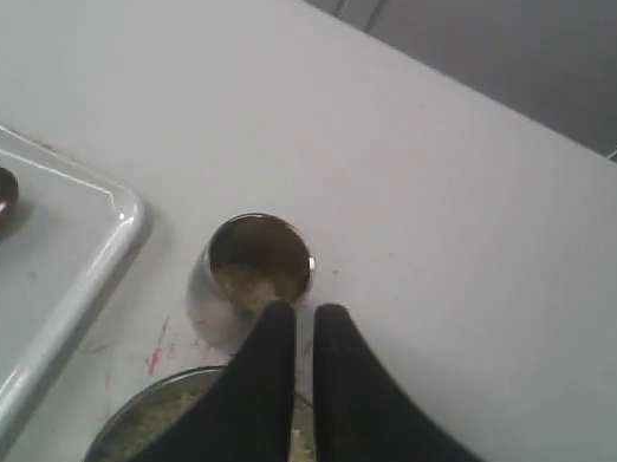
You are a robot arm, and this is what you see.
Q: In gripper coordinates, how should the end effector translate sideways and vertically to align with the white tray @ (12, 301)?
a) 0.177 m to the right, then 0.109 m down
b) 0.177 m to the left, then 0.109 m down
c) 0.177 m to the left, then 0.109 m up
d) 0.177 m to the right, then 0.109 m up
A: b) 0.177 m to the left, then 0.109 m down
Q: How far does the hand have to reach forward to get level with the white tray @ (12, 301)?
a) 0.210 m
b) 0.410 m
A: a) 0.210 m
